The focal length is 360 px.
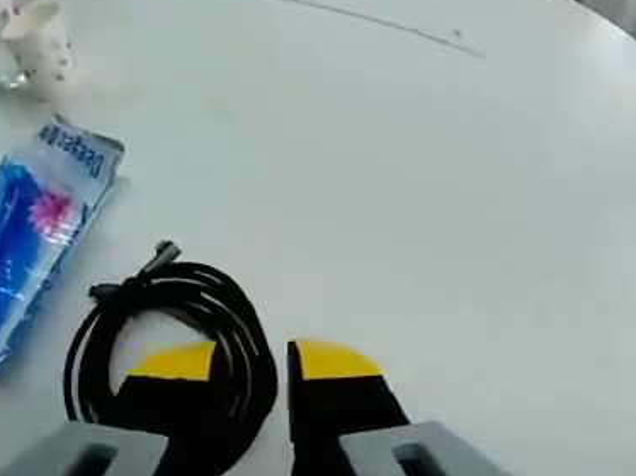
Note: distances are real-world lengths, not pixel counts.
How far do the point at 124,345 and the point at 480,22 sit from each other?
0.546m

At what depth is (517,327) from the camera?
20.1cm

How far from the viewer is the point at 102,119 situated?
248 millimetres

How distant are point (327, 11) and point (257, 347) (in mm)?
381

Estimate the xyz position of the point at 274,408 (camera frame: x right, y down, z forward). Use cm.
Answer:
(-1.8, 8.7, 16.7)

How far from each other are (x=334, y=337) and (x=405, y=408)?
0.057 meters

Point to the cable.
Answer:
(167, 337)

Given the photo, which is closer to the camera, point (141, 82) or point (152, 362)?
point (152, 362)

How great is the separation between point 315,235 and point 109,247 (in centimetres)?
12.8

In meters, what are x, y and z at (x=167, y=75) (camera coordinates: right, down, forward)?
(-0.134, -0.147, 0.283)

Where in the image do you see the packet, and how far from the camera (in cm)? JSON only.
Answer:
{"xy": [7, 252], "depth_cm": 16.0}

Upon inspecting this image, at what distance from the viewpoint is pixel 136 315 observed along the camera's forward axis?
17.9 cm

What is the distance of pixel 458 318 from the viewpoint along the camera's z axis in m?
0.201

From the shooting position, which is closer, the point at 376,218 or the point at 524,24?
the point at 376,218

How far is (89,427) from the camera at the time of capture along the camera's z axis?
54 mm

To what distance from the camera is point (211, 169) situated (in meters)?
0.234

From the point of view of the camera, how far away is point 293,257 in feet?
0.688

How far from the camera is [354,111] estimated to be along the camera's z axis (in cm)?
27.7

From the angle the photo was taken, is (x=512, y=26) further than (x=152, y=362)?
Yes
